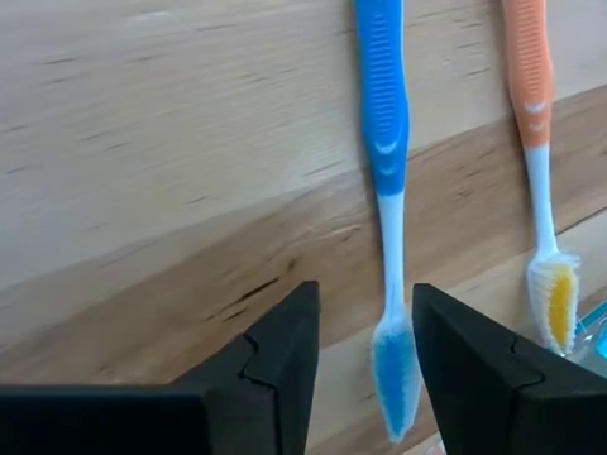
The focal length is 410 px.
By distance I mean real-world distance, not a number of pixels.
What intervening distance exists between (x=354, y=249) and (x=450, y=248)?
32 mm

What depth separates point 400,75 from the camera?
10.7 cm

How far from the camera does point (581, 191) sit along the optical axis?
13.8cm

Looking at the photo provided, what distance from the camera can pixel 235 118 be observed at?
3.88 inches

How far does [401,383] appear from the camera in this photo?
0.382 ft

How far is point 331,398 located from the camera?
0.370ft

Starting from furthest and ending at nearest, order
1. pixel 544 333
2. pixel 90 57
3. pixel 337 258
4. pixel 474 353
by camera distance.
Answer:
pixel 544 333
pixel 337 258
pixel 90 57
pixel 474 353

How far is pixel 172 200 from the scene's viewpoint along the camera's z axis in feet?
0.313

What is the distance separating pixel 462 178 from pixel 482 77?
3.1 centimetres

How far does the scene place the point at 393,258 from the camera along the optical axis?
0.371 feet

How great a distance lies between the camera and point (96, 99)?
0.089 m

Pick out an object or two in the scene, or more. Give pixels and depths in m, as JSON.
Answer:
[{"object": "blue toothbrush", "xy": [386, 201], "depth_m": 0.111}]

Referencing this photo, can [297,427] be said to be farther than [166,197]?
No

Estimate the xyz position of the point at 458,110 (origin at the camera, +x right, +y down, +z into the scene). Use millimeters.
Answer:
(46, -35, 119)

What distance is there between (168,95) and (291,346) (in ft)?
0.205

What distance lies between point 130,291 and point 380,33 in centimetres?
8.8

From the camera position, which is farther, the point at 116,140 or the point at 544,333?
the point at 544,333

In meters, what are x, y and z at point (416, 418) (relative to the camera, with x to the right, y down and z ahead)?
(0.035, 0.059, 0.123)
